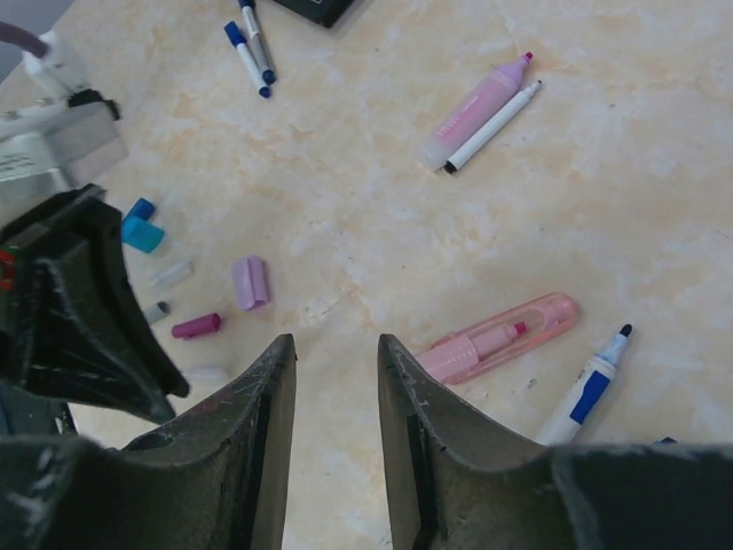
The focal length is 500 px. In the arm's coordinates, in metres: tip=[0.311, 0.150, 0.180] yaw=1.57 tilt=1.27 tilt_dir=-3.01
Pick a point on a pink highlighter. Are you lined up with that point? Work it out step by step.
Pink highlighter: pixel (473, 350)
Going straight down, the gripper lands at: (451, 409)
Offset right in the image ≈ 0.018 m
Offset up in the image ≈ 0.031 m
Image right, in the arm's axes = (cos(yaw), sin(yaw)) = (cos(1.57), sin(1.57)) = (0.001, 1.000)
Image up, in the arm's axes = (-sin(yaw), cos(yaw)) = (-1.000, 0.001)
Move = offset right · image right + offset up · image up = 0.018 · (0.001, 1.000) + 0.031 · (-1.000, 0.001) = (-0.031, 0.018) m
Goal = tip + move = (0.311, 0.150) + (-0.031, 0.018) = (0.280, 0.168) m
Length of the move = √((-0.031)² + 0.018²) = 0.036 m
Lined up (within 0.02 m)? 0.036 ≥ 0.02, so no
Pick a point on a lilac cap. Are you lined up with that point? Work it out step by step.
Lilac cap: pixel (247, 268)
Going straight down, the gripper lands at: (451, 409)
Offset right in the image ≈ -0.139 m
Offset up in the image ≈ 0.106 m
Image right, in the arm's axes = (cos(yaw), sin(yaw)) = (cos(1.57), sin(1.57)) = (0.001, 1.000)
Image up, in the arm's axes = (-sin(yaw), cos(yaw)) = (-1.000, 0.001)
Move = offset right · image right + offset up · image up = -0.139 · (0.001, 1.000) + 0.106 · (-1.000, 0.001) = (-0.106, -0.139) m
Goal = tip + move = (0.311, 0.150) + (-0.106, -0.139) = (0.205, 0.011) m
Length of the move = √((-0.106)² + (-0.139)²) = 0.175 m
Lined up (within 0.02 m)? 0.175 ≥ 0.02, so no
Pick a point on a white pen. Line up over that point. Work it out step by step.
White pen: pixel (510, 109)
Going straight down, the gripper lands at: (451, 409)
Offset right in the image ≈ 0.057 m
Offset up in the image ≈ 0.190 m
Image right, in the arm's axes = (cos(yaw), sin(yaw)) = (cos(1.57), sin(1.57)) = (0.001, 1.000)
Image up, in the arm's axes = (-sin(yaw), cos(yaw)) = (-1.000, 0.001)
Move = offset right · image right + offset up · image up = 0.057 · (0.001, 1.000) + 0.190 · (-1.000, 0.001) = (-0.190, 0.057) m
Goal = tip + move = (0.311, 0.150) + (-0.190, 0.057) = (0.121, 0.207) m
Length of the move = √((-0.190)² + 0.057²) = 0.198 m
Already lined up (within 0.02 m)? 0.198 ≥ 0.02, so no
